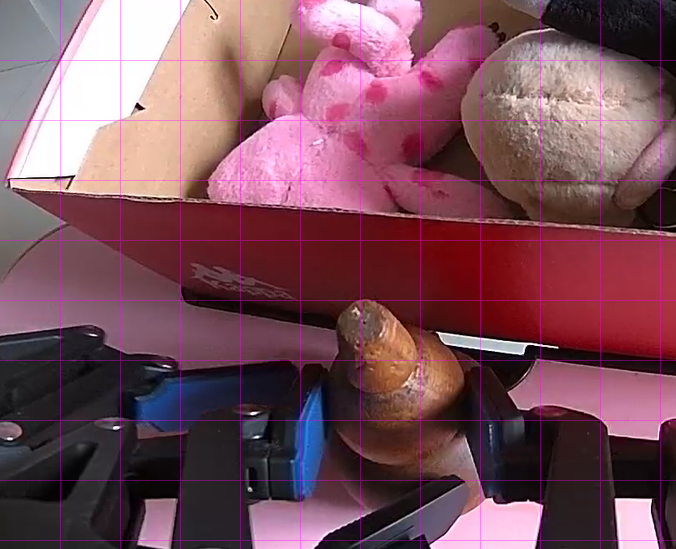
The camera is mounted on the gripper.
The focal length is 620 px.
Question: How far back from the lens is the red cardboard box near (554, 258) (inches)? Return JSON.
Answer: {"estimate_in": 4.8}

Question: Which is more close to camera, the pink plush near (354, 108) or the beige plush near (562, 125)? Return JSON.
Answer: {"estimate": "beige plush"}

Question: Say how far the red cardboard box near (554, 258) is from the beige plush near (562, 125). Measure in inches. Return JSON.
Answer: {"estimate_in": 2.3}

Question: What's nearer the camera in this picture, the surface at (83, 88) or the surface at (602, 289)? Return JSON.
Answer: {"estimate": "surface at (602, 289)"}

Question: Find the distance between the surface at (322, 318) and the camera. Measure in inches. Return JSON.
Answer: {"estimate_in": 9.8}

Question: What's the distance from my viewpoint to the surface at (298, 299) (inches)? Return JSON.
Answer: {"estimate_in": 9.2}

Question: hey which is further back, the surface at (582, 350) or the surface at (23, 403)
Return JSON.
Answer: {"estimate": "surface at (582, 350)"}

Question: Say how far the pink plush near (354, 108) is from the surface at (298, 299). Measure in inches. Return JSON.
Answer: {"estimate_in": 3.0}

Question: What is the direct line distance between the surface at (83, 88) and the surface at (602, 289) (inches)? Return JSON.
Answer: {"estimate_in": 7.3}

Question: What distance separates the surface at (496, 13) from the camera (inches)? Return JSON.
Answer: {"estimate_in": 10.6}

